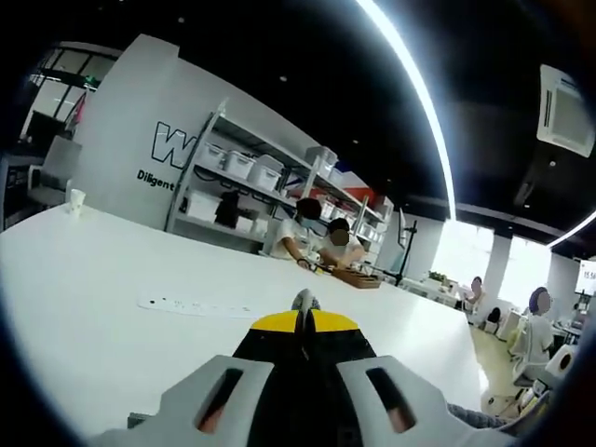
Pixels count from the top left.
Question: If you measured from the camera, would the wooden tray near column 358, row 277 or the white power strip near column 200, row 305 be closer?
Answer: the white power strip

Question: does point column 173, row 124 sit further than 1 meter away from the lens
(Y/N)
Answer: Y

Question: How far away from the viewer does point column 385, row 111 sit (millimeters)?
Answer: 2157 millimeters

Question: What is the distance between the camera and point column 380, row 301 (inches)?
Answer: 37.3 inches

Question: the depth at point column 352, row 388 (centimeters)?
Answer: 4.5 centimeters

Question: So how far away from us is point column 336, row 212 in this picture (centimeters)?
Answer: 321.2 centimeters

